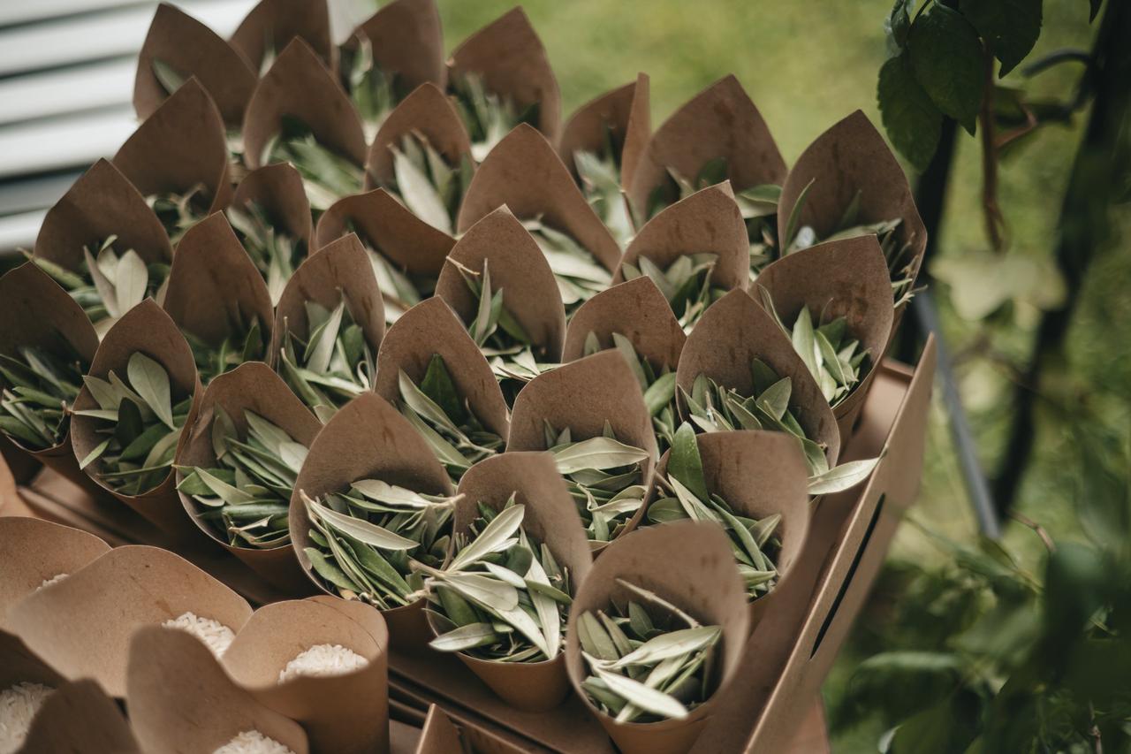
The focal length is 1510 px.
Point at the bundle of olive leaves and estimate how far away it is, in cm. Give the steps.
Pixel: (500, 592)
Edges: (485, 505), (512, 661)
Size in the image = √((512 − 485)² + (661 − 505)²) = 158 px
Real size ≈ 7.0 cm
Distance = focal length × real size ÷ size in the image = 1510 × 7.0 ÷ 158 = 66.9 cm
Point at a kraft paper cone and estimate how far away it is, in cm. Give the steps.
Pixel: (551, 532)
Edges: (524, 453), (530, 711)
Size in the image = √((530 − 524)² + (711 − 453)²) = 258 px
Real size ≈ 11.5 cm
Distance = focal length × real size ÷ size in the image = 1510 × 11.5 ÷ 258 = 67.3 cm
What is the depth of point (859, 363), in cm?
74.5
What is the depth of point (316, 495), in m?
0.70
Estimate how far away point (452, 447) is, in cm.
73.0
